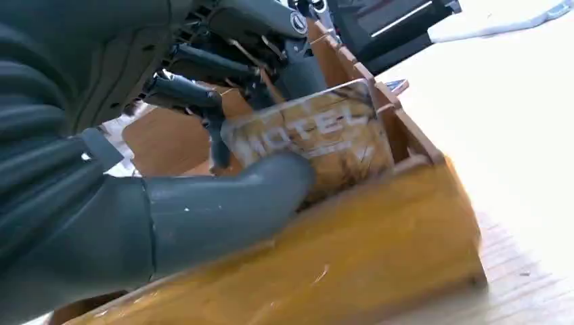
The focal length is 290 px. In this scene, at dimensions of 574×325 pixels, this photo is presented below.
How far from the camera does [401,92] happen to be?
41.1cm
